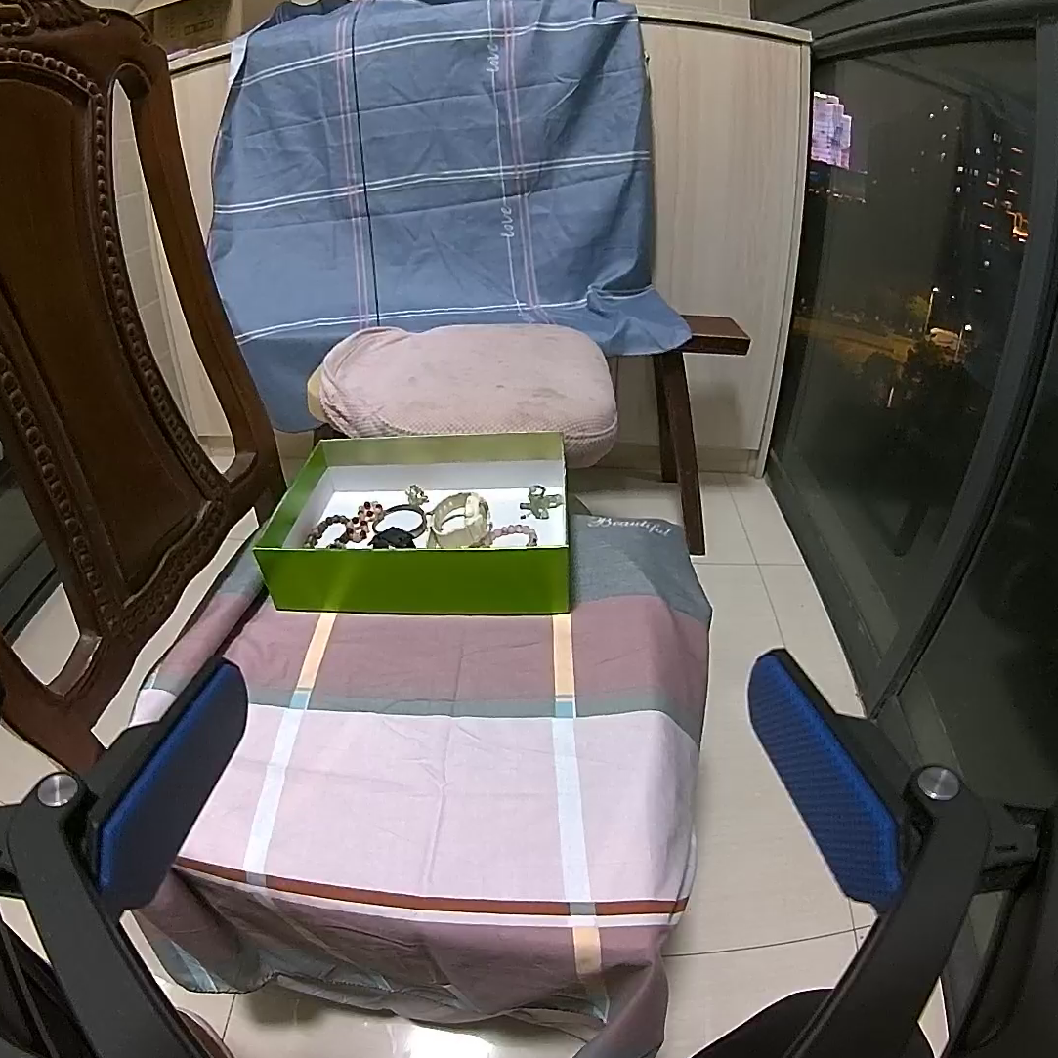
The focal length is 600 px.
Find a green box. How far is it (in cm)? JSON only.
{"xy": [519, 578], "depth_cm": 49.0}
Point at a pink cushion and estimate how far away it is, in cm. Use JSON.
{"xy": [453, 380], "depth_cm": 76.4}
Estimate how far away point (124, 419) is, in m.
0.410
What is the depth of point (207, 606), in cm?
49.5
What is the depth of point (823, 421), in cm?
118.1
